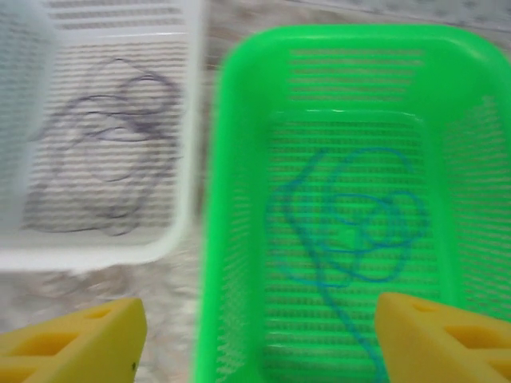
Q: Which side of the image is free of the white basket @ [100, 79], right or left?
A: right
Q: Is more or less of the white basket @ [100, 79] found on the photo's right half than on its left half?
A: less
